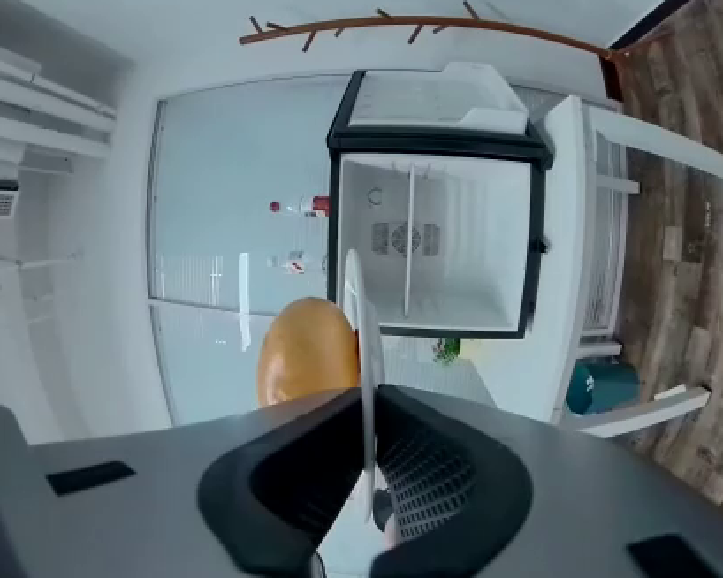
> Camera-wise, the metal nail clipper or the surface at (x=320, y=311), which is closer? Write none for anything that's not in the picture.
none
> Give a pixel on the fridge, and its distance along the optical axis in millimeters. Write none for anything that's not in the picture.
(x=437, y=241), 721 mm
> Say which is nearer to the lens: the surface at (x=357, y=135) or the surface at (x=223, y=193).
surface at (x=357, y=135)
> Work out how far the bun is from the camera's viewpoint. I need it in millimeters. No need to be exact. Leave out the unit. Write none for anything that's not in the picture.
133
